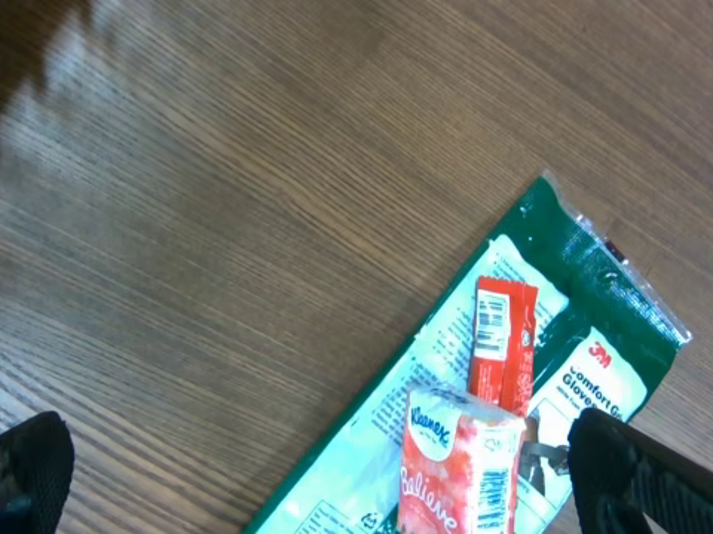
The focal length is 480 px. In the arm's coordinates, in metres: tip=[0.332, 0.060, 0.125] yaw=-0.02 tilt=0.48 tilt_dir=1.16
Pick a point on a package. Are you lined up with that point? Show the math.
Package: at (462, 438)
Spot straight below the gripper: (264, 335)
Error right in the picture ≈ 0.074 m
Error up in the picture ≈ -0.033 m
Picture right, in the arm's axes = (cos(yaw), sin(yaw)) = (cos(-0.02), sin(-0.02)) = (1.000, -0.020)
Picture up, in the arm's axes = (-sin(yaw), cos(yaw)) = (0.020, 1.000)
Move = error right · picture right + error up · picture up = 0.074 · (1.000, -0.020) + (-0.033) · (0.020, 1.000) = (0.073, -0.034) m
New position = tip + move = (0.332, 0.060) + (0.073, -0.034) = (0.405, 0.026) m
Length of the move = √(0.073² + (-0.034)²) = 0.081 m
Lined up (within 0.02 m)? 0.081 ≥ 0.02, so no
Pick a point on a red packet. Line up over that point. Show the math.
Red packet: at (502, 358)
Spot straight below the gripper: (264, 335)
Error right in the picture ≈ 0.111 m
Error up in the picture ≈ -0.009 m
Picture right, in the arm's axes = (cos(yaw), sin(yaw)) = (cos(-0.02), sin(-0.02)) = (1.000, -0.020)
Picture up, in the arm's axes = (-sin(yaw), cos(yaw)) = (0.020, 1.000)
Move = error right · picture right + error up · picture up = 0.111 · (1.000, -0.020) + (-0.009) · (0.020, 1.000) = (0.111, -0.011) m
New position = tip + move = (0.332, 0.060) + (0.111, -0.011) = (0.443, 0.049) m
Length of the move = √(0.111² + (-0.011)²) = 0.112 m
Lined up to begin with (within 0.02 m)? 0.112 ≥ 0.02, so no
